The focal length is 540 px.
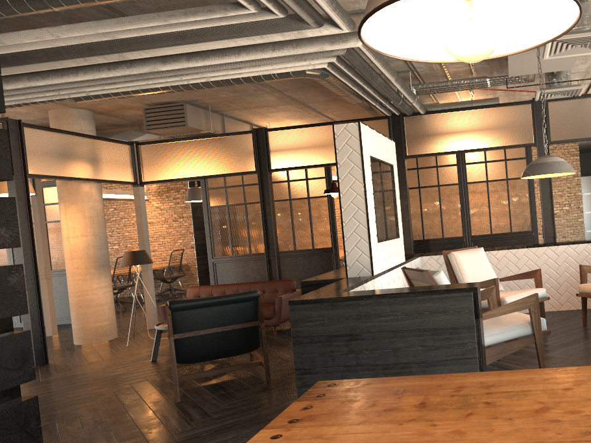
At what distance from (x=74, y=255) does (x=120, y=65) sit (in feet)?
12.3

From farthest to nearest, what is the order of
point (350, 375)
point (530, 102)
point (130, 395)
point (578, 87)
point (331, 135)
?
point (331, 135) > point (530, 102) > point (578, 87) > point (130, 395) > point (350, 375)

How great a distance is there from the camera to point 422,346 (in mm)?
3179

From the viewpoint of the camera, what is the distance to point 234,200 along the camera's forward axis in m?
9.56

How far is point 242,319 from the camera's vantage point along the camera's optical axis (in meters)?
4.85

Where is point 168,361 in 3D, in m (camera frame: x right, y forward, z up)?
(-1.26, 6.28, -1.48)

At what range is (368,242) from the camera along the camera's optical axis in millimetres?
4501

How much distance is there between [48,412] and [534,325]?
12.7 feet

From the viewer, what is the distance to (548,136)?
6608 millimetres

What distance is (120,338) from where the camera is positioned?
8348mm

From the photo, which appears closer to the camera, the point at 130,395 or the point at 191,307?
the point at 191,307

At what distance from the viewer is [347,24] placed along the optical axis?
4027 millimetres

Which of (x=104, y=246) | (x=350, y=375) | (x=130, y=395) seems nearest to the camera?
(x=350, y=375)

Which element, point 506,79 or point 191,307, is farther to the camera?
point 506,79

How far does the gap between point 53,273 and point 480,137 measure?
303 inches

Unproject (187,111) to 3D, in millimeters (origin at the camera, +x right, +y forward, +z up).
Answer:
(-1349, 7912, 1452)

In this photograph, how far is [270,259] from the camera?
816 cm

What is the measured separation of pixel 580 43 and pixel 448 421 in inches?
172

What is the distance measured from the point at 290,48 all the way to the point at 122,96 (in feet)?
7.58

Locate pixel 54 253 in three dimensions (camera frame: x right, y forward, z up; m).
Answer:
(-3.91, 10.82, -0.56)

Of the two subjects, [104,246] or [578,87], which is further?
[104,246]

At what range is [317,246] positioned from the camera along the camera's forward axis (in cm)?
903

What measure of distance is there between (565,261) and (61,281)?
852 centimetres
